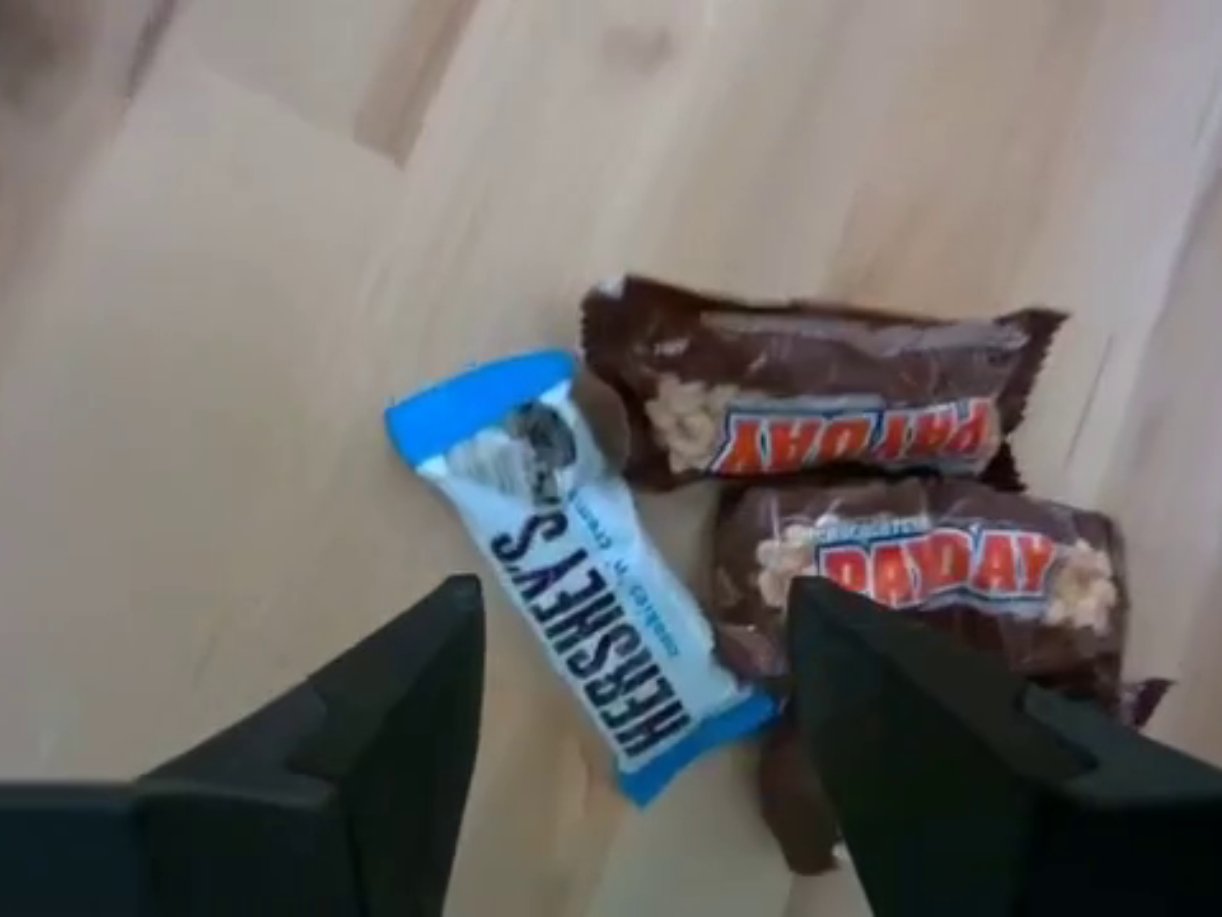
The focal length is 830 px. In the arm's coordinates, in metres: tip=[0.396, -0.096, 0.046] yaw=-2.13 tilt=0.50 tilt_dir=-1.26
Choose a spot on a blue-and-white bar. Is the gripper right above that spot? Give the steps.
Blue-and-white bar: pixel (596, 599)
Spot straight below the gripper: (560, 582)
Error right in the picture: about 0.007 m
Error up in the picture: about -0.003 m
Picture right, in the arm's axes = (cos(yaw), sin(yaw)) = (cos(-2.13), sin(-2.13)) = (-0.531, -0.848)
Picture up, in the arm's axes = (-sin(yaw), cos(yaw)) = (0.848, -0.531)
Move = error right * picture right + error up * picture up = 0.007 * (-0.531, -0.848) + (-0.003) * (0.848, -0.531) = (-0.006, -0.004) m
Target = tip + move = (0.396, -0.096) + (-0.006, -0.004) = (0.390, -0.100) m
Length of the move = sqrt((-0.006)^2 + (-0.004)^2) = 0.007 m
Lined up (within 0.02 m)? 0.007 < 0.02, so yes
